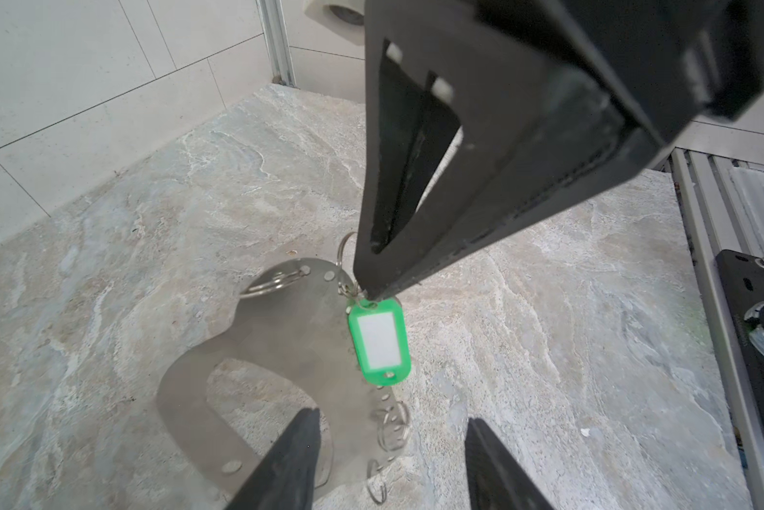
To line the gripper up with the green-tagged key, it needs to move 4 millimetres left.
To be aimed dead at the green-tagged key, I should move in my camera view up.
Looking down the gripper's axis, the fingertips are behind the green-tagged key by 27 millimetres.
